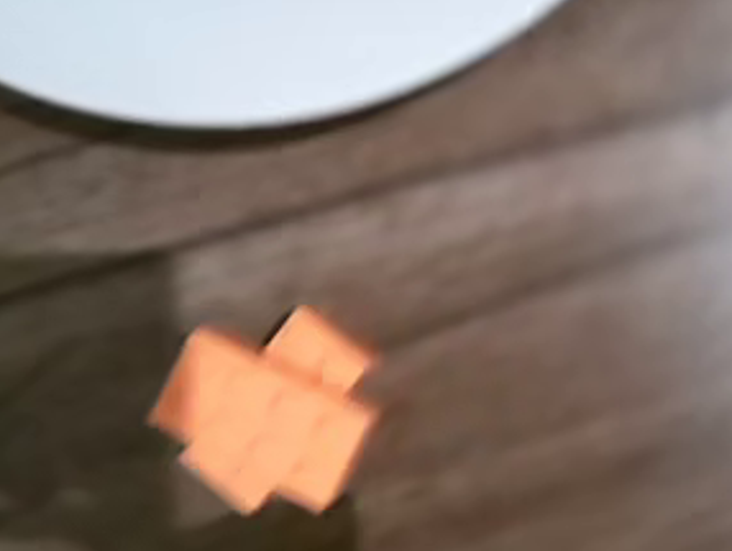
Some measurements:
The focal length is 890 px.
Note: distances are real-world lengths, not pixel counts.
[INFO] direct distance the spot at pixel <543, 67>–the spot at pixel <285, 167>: 5.5 centimetres
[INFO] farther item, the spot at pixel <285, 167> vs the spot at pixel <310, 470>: the spot at pixel <285, 167>
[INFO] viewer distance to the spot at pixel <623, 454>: 16.1 centimetres
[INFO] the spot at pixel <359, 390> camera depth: 17.3 centimetres
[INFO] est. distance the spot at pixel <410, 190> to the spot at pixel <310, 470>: 5.8 centimetres
